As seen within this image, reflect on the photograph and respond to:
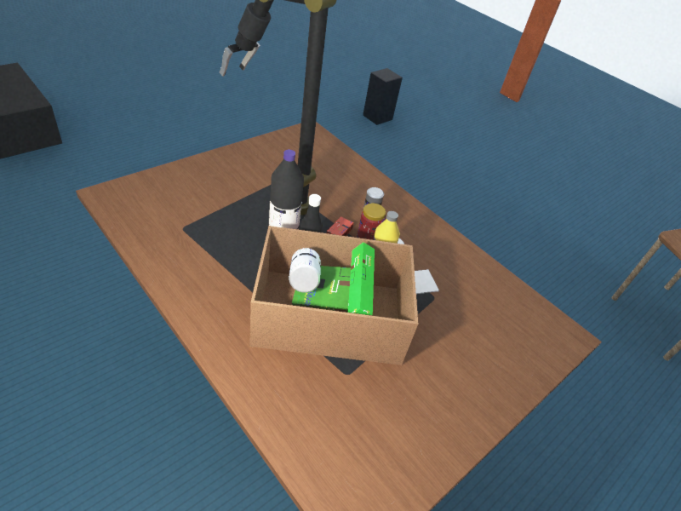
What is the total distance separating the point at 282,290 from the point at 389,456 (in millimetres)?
514

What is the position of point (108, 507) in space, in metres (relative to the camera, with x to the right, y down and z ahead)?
(-0.756, 0.820, 1.636)

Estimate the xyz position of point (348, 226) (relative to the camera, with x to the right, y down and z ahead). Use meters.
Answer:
(0.025, -0.091, 1.562)

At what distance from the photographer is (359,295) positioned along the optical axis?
117.2cm

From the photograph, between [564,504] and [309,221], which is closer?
[309,221]

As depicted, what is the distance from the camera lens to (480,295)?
1.466 meters

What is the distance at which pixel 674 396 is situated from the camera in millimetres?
2266

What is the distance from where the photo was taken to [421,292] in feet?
4.714

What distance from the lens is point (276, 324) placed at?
46.00 inches

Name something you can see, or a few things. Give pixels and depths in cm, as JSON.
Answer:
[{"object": "box", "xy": [362, 280], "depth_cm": 120.0}, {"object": "bottle", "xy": [286, 193], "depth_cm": 133.8}, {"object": "can", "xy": [305, 270], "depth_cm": 118.2}]

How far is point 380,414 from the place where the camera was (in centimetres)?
115.5

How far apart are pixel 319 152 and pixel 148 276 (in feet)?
2.684

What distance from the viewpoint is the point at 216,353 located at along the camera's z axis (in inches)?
47.56

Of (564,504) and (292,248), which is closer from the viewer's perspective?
(292,248)

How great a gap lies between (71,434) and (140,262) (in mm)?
843

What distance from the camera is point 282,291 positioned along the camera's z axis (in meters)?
1.369

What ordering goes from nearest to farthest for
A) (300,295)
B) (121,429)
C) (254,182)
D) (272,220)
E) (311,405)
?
(311,405) → (300,295) → (272,220) → (254,182) → (121,429)

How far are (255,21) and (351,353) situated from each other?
0.895m
